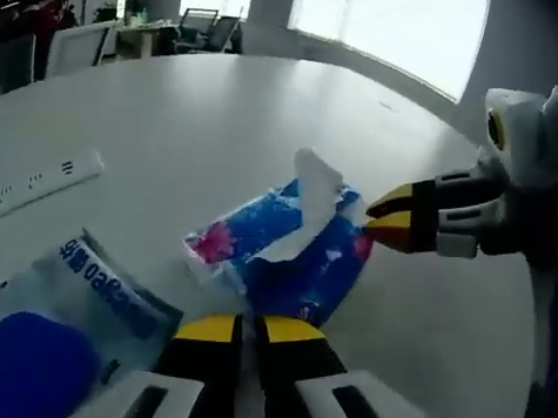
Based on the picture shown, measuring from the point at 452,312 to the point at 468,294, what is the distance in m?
0.041

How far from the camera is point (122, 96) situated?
33.9 cm

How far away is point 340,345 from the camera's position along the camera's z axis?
146 millimetres

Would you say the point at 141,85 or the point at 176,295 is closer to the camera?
the point at 176,295

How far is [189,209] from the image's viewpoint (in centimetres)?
20.2

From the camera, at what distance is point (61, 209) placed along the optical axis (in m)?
0.166

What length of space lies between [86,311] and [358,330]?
187 mm

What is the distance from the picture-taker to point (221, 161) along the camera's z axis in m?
0.255

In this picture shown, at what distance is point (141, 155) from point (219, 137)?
9.6cm

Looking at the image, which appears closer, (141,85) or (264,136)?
(264,136)

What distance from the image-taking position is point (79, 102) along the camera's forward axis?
310 mm

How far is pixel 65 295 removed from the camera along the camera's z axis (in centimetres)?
11.6

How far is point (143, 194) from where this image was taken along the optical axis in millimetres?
202

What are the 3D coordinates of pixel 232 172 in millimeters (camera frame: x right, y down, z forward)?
(-48, -37, 247)

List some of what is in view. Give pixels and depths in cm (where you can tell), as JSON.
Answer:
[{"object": "white table", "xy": [190, 123], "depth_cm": 30.0}, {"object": "blue tissue pack", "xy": [290, 258]}, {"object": "white power strip", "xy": [8, 200]}]

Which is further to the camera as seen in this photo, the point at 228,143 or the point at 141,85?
the point at 141,85

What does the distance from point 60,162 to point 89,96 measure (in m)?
0.220

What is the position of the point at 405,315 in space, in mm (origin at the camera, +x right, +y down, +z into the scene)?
(103, 87, 169)
